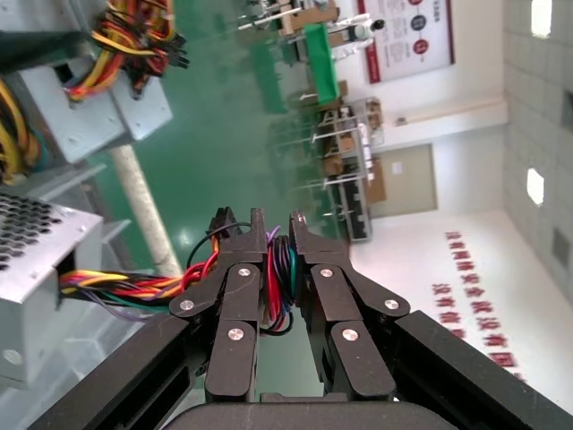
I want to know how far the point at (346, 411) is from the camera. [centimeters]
About 7 cm from the camera.
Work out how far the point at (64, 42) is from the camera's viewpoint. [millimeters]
289 mm, roughly.
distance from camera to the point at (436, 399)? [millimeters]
Roughly 89 mm from the viewpoint.
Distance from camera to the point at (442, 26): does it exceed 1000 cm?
Nope
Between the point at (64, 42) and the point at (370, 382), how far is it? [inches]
Roughly 13 in in a straight line.
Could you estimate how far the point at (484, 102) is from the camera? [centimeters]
629 cm from the camera.
